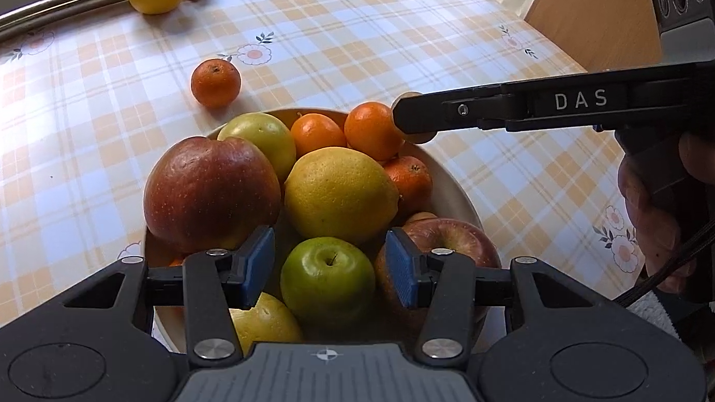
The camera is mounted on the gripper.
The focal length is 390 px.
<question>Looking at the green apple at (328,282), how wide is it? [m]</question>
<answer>roughly 0.043 m</answer>
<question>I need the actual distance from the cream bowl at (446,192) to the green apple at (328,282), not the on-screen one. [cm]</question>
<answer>roughly 12.5 cm</answer>
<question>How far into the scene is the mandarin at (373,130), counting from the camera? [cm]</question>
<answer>roughly 23.5 cm</answer>
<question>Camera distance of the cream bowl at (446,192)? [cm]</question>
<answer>roughly 24.6 cm</answer>
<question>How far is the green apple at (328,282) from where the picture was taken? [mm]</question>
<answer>roughly 151 mm</answer>
